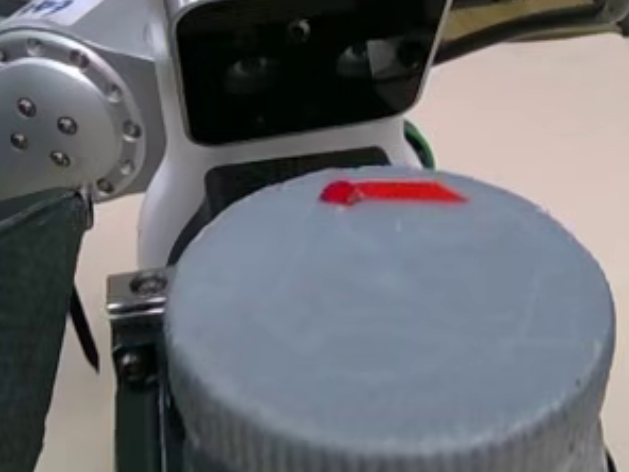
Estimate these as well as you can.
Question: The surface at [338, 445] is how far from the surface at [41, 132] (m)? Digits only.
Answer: 0.190

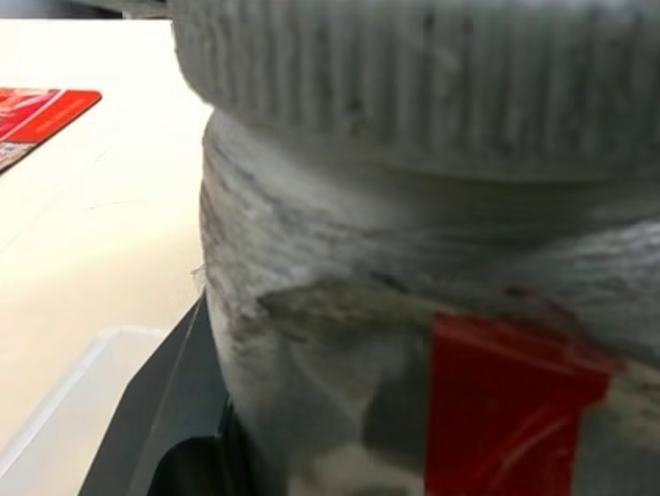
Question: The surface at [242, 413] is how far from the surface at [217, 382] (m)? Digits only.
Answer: 0.006

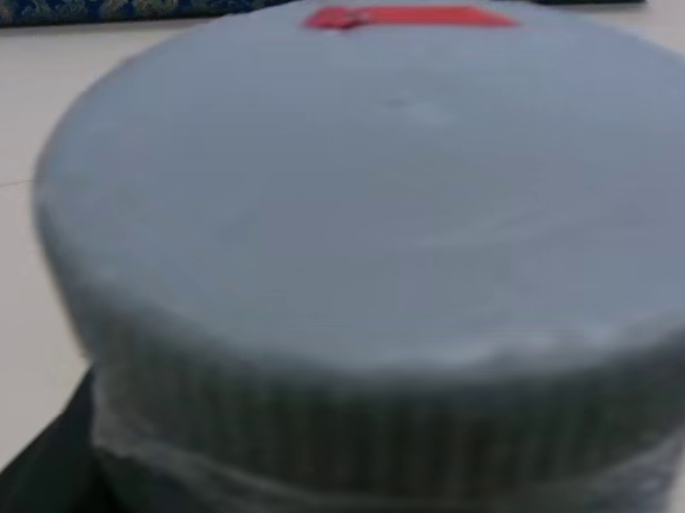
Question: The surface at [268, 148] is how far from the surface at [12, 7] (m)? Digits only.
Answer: 0.375

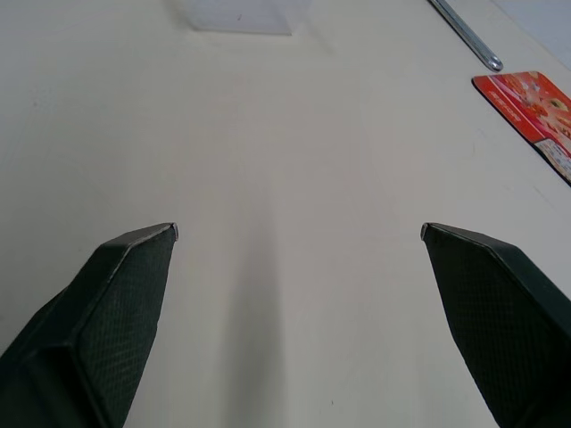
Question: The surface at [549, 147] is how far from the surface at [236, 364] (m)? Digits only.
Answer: 0.445

